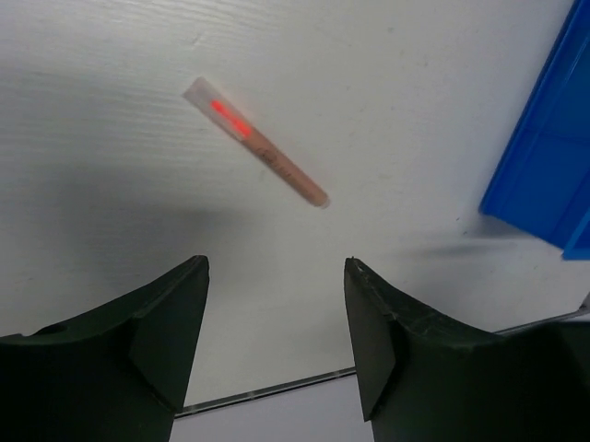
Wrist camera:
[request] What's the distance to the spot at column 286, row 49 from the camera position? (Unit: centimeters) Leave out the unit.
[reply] 20.2
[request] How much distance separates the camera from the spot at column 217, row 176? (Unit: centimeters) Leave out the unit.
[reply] 21.8
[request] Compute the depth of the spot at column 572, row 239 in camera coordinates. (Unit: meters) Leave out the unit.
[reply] 0.284
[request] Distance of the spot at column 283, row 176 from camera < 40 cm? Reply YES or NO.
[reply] YES.
